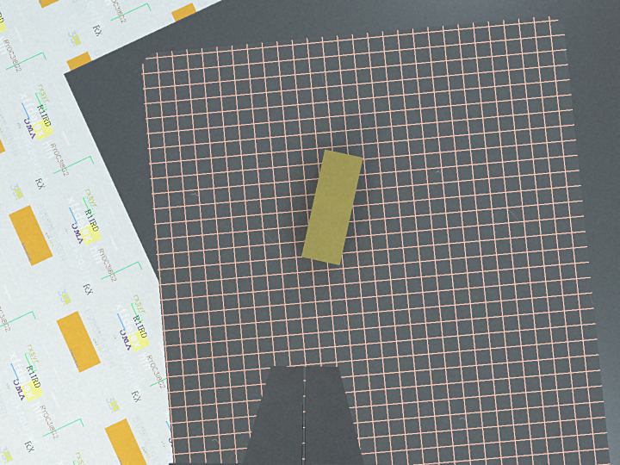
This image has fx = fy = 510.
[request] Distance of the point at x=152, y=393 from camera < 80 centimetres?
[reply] No.
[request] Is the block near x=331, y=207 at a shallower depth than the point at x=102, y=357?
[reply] Yes.
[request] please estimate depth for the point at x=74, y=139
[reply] 140.2 centimetres.
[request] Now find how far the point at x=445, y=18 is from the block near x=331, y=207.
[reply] 20.3 centimetres.
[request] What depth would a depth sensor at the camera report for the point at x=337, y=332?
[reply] 45.6 centimetres.
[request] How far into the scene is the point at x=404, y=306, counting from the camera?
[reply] 45.6 centimetres.
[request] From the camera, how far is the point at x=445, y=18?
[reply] 46.3 centimetres.
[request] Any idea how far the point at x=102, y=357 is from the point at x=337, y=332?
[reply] 112.5 centimetres.
